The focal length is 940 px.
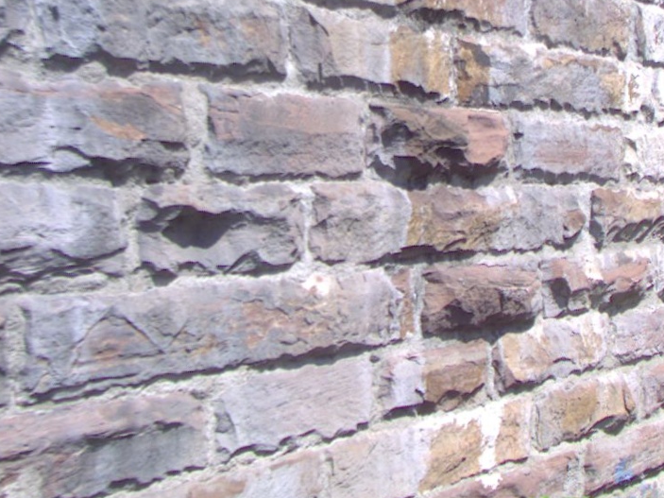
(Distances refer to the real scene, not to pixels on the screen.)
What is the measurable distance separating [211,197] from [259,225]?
8.7 inches

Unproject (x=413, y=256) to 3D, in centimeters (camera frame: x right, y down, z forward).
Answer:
(22, 2, 250)

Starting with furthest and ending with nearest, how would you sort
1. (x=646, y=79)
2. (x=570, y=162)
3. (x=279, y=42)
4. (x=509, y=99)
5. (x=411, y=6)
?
(x=646, y=79), (x=570, y=162), (x=509, y=99), (x=411, y=6), (x=279, y=42)

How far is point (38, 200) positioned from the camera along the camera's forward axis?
1.75 m

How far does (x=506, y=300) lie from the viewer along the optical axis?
269cm

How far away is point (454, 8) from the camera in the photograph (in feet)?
8.46

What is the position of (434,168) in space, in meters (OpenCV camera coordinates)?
(0.27, -0.21, 2.50)

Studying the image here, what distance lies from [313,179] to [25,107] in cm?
74

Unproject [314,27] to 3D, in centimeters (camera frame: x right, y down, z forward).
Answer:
(-4, -50, 221)

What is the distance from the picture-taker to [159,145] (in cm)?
180

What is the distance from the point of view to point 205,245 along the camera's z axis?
2030 millimetres

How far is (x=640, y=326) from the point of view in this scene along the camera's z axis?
10.6 ft

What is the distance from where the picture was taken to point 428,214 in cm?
250

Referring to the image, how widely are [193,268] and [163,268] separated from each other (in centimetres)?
9

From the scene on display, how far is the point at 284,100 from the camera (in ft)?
7.16

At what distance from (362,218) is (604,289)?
1143mm

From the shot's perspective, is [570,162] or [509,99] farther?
[570,162]

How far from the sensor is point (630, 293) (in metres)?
3.25

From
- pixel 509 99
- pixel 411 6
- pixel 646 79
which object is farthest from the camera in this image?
pixel 646 79

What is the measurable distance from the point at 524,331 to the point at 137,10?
157cm

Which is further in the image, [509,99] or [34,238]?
[509,99]

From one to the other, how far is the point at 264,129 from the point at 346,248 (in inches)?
15.6

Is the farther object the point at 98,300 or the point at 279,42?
the point at 279,42
